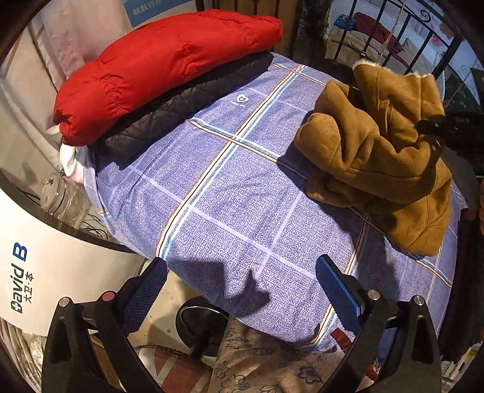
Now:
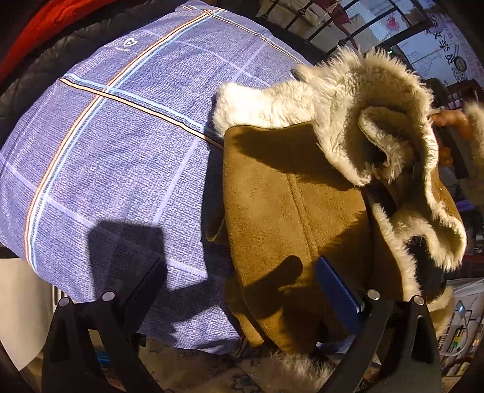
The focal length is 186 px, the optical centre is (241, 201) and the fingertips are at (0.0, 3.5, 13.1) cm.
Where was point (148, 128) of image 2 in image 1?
[274, 172]
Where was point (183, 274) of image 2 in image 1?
[292, 271]
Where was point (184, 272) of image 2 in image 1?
[293, 270]
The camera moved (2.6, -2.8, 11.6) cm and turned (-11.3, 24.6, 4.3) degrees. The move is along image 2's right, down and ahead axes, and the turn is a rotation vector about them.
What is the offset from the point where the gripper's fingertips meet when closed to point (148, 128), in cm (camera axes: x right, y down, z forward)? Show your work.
In image 1: (274, 172)
Lens distortion: too large to triangulate
Estimated depth: about 19.5 cm
Right of the camera: about -11.4 cm
Down from the camera: about -9.0 cm
From the fingertips = (right, down, depth) - fingertips = (-11.4, -9.0, 19.5) - (0.0, 3.5, 13.1) = (-11.4, -12.5, 6.4) cm
Between the fingers? no
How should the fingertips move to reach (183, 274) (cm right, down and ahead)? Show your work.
In image 1: (292, 271)
Lens distortion: small
With the camera's turn undone = (292, 271) rotated by (11.3, -24.6, -4.3) degrees = (213, 229)
Shift in y = 229 - 274 = -45 px
Pixels from centre = 229 - 201 = 28 px
Depth = (focal length * move down - pixels from centre * move ahead) / shift = (186 * (-2.8) - 28 * 11.6) / (-45) = (-520.8 - 324.8) / (-45) = -845.6 / (-45) = 18.8 cm
Right of the camera: about -6.4 cm
Down from the camera: about 8.1 cm
From the fingertips = (right, down, depth) - fingertips = (-6.4, 8.1, 18.8) - (0.0, 3.5, 13.1) = (-6.4, 4.6, 5.7) cm
Between the fingers? no
